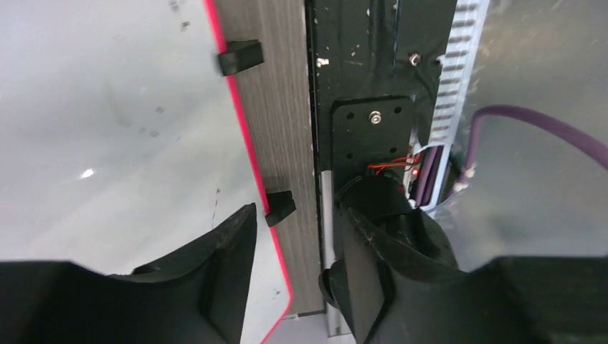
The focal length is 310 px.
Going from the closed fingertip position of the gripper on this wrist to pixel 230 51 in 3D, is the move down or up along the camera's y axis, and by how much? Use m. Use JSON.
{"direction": "up", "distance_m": 0.091}

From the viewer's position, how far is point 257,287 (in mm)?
318

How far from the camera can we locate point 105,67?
14.1cm

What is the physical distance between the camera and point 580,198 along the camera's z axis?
0.370 meters

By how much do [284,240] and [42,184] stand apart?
9.71 inches

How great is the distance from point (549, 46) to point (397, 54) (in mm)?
126

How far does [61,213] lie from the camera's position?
0.489ft

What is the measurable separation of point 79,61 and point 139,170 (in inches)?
2.42

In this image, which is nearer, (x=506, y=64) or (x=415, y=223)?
(x=415, y=223)

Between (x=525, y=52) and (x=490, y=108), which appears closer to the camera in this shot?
(x=525, y=52)

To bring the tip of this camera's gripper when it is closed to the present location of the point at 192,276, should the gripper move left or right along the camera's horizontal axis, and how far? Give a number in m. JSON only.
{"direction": "left", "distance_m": 0.021}

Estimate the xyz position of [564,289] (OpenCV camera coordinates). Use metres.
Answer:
(0.028, 0.012, 0.032)

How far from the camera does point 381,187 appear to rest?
0.273 m

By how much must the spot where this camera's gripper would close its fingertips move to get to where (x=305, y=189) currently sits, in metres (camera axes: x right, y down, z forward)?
(0.004, -0.002, 0.162)

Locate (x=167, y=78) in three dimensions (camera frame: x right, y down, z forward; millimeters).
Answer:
(-73, -51, 166)

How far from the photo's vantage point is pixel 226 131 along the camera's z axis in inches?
8.32

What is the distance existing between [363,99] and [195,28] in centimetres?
14.1

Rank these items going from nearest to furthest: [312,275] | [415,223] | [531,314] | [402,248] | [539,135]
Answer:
[531,314] → [402,248] → [415,223] → [539,135] → [312,275]

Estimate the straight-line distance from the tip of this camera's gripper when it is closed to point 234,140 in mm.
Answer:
95

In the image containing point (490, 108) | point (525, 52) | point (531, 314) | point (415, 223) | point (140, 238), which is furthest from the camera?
point (490, 108)

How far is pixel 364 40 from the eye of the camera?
0.226 metres

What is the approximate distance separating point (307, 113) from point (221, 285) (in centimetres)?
19.3

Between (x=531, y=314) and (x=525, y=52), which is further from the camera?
(x=525, y=52)

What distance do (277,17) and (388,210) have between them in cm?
16.5

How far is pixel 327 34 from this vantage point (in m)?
0.221

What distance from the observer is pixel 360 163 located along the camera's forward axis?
291 millimetres

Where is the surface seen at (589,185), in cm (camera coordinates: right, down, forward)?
(33.3, 1.4, 35.8)
